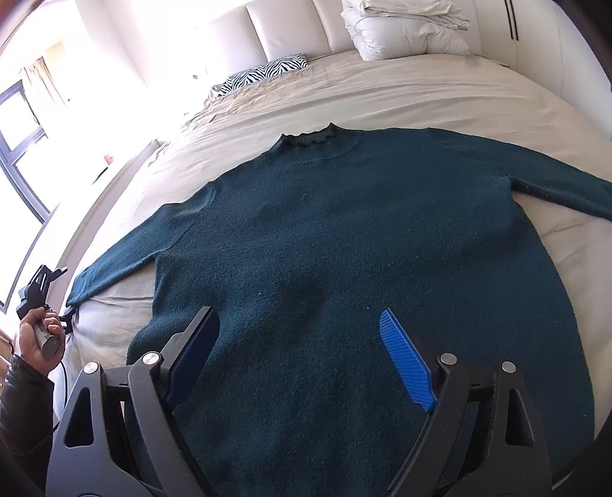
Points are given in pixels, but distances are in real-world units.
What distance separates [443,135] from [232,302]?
41.2cm

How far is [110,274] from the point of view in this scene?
36.3 cm

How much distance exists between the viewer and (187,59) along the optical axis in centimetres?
146.3

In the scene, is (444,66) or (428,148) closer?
(428,148)

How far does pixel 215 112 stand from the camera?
951 millimetres

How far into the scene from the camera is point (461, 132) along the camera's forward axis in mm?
318

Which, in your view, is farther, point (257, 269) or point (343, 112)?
point (343, 112)

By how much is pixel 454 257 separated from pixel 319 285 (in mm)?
137

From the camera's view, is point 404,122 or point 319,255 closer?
point 319,255

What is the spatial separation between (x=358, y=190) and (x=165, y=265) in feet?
0.986

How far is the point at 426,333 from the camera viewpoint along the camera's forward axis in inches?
6.40

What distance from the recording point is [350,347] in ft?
0.585

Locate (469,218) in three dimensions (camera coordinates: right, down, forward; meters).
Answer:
(0.181, -0.028, 0.207)

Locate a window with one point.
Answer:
(19, 126)

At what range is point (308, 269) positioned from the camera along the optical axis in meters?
0.237

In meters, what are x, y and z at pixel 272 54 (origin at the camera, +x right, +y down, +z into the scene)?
(-0.225, -1.494, 1.414)

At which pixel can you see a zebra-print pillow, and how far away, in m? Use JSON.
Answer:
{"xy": [264, 72], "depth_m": 1.289}

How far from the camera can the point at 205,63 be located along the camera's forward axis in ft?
4.877

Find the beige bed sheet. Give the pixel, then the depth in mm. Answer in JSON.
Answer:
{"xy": [402, 99], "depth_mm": 458}

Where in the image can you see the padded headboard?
[283,34]

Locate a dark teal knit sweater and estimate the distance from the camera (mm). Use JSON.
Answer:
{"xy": [344, 249], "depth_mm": 238}

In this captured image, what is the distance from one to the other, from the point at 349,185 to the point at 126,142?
2523 millimetres
